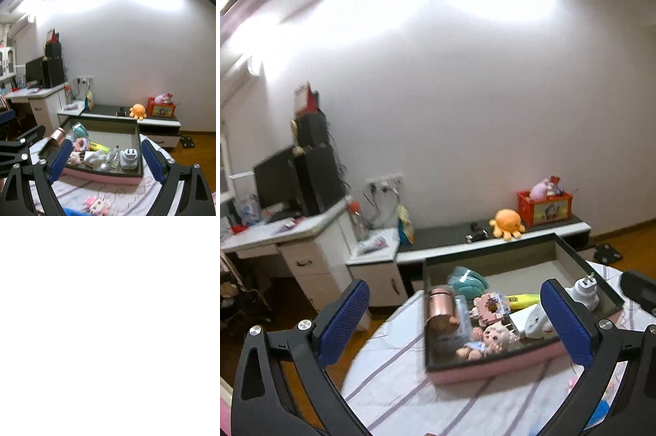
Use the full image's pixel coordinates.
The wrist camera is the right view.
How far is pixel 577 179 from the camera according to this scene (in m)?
1.26

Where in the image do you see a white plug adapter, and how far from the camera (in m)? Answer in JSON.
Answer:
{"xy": [585, 290], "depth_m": 0.228}

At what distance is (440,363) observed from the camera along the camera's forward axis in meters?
0.19

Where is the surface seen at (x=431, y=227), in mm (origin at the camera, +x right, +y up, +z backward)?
(-44, -67, -1372)

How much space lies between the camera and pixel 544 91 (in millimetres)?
1042

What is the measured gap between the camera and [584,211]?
4.417ft

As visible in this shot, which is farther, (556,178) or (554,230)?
(556,178)

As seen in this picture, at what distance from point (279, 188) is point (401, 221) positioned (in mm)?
922

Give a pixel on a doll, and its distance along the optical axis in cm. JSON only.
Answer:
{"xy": [492, 337], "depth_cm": 22.0}

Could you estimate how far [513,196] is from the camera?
51.58 inches

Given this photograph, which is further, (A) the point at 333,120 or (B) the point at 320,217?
(A) the point at 333,120

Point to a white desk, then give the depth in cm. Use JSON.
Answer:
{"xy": [301, 242], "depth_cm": 84.0}

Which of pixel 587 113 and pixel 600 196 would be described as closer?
pixel 587 113

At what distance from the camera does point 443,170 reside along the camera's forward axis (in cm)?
125.4

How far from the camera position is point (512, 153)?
1208 millimetres

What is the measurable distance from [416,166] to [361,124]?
454 millimetres

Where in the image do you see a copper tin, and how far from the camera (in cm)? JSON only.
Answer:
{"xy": [439, 304], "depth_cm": 24.8}

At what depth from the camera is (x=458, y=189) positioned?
129.7cm

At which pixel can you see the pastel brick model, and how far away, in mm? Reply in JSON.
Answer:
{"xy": [489, 304], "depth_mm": 284}

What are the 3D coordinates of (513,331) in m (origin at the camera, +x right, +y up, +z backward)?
(0.103, -0.160, -0.244)

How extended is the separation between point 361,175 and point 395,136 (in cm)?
33.5

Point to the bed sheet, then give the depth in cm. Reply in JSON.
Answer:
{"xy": [408, 395], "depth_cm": 18.6}

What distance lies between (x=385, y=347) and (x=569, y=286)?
1.075 feet
